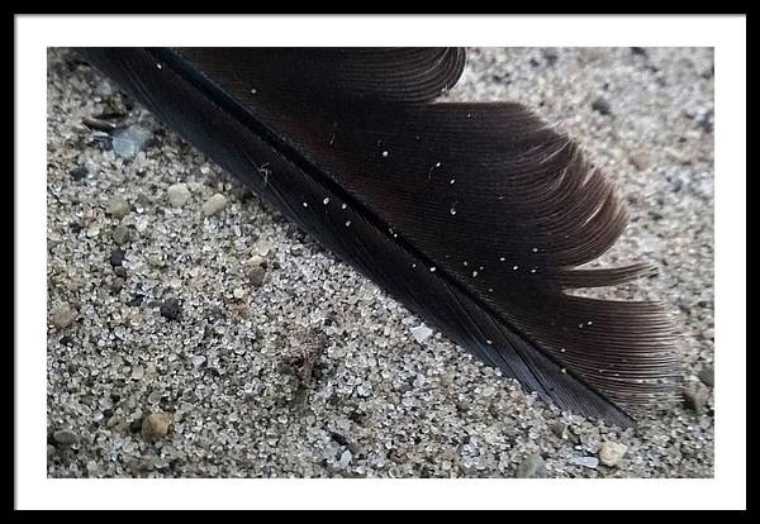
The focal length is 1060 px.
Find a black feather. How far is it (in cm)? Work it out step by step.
Location: (430, 200)
Endpoints: (90, 48), (673, 362)
Size in pixels = sqrt((673 - 90)**2 + (362 - 48)**2) = 662 px
Actual size ~ 8.0 cm
Depth = focal length * actual size / size in pixels = 1060 * 8.0 / 662 = 12.8 cm
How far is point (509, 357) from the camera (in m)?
0.13
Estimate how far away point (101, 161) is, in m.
0.14
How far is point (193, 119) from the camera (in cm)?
13.0
